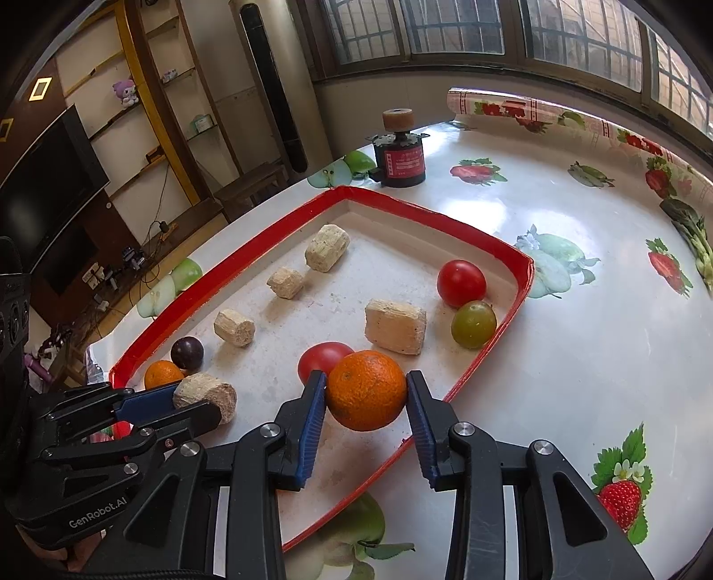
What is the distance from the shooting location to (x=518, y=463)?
6.3cm

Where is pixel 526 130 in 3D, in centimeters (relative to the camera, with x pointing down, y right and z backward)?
(-31.1, 28.7, -34.7)

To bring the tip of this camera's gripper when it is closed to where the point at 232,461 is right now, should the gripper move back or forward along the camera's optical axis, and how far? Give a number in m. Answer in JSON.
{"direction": "back", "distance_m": 0.063}

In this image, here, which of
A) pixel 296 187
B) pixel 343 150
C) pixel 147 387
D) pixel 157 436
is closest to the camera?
pixel 157 436

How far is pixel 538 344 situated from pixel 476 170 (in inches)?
10.13

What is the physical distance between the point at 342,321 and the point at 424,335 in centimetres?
5.9

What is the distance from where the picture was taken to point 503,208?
24.3 centimetres

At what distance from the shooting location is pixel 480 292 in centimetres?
15.8

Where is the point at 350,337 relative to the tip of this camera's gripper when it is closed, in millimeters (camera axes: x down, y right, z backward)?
(-17, -10, -50)

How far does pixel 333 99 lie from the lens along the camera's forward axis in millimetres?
1530

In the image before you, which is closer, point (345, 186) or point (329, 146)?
point (345, 186)

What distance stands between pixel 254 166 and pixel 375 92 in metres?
1.047

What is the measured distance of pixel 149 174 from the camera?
1287 millimetres

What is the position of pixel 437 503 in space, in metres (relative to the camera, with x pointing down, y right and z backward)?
(0.098, 0.037, -0.108)

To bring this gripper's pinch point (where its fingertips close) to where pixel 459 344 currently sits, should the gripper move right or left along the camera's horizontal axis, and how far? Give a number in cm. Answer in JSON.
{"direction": "right", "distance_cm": 5.8}

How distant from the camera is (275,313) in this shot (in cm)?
20.7

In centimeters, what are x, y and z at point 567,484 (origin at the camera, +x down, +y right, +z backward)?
(4.9, 5.6, -4.7)

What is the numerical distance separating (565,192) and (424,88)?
131.6cm

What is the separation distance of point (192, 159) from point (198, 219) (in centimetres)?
45.3

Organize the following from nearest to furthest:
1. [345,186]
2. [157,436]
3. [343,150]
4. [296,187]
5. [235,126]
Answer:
[157,436] < [345,186] < [296,187] < [235,126] < [343,150]

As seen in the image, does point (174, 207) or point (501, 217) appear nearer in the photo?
point (501, 217)

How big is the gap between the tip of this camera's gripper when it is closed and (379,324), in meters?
0.037

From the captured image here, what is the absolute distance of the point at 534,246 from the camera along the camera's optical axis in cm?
20.1

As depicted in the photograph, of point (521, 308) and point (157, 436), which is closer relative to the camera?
point (157, 436)

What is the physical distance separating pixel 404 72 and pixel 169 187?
169.7 cm

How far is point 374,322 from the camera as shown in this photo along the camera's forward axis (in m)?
0.155

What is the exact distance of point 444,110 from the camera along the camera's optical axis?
44.00 inches
